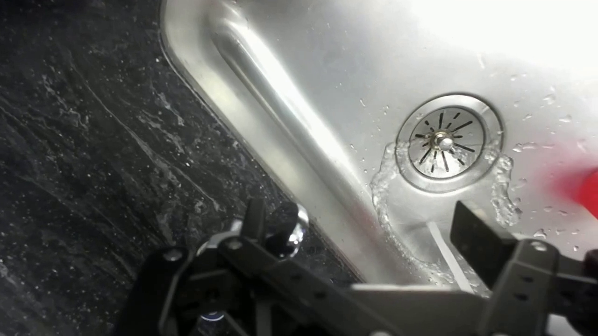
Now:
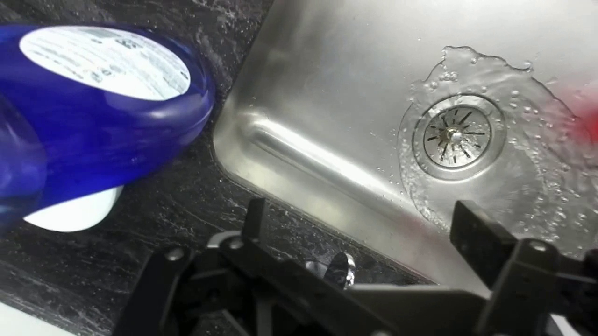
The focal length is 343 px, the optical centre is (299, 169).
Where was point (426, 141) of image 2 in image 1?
[413, 136]
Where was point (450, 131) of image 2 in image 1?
[439, 136]
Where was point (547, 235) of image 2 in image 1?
hidden
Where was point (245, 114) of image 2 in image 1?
[221, 6]
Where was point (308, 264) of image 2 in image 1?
[237, 224]
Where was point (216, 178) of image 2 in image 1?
[152, 54]
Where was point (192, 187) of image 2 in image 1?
[109, 53]
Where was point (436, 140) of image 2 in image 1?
[423, 140]
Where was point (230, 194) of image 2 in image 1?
[164, 86]
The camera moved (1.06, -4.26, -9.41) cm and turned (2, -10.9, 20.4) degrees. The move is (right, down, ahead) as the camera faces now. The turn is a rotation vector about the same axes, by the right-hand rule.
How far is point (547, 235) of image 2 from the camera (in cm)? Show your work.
In image 1: hidden, so can't triangulate
Estimated depth ≈ 47.4 cm
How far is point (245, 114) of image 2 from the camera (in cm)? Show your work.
In image 1: (221, 6)
Lens distortion: small
With the camera's turn undone = (221, 6) rotated by (-2, 10.9, -20.4) degrees = (240, 50)
Disparity in y = 50 - 114 = -64 px
Pixels from centre = 50 - 169 = -119 px
Depth = (focal length * move down - pixels from centre * move ahead) / disparity = (343 * (-4.26) - (-119) * (-9.41)) / (-64) = (-1461.18 - 1119.79) / (-64) = -2580.97 / (-64) = 40.3 cm
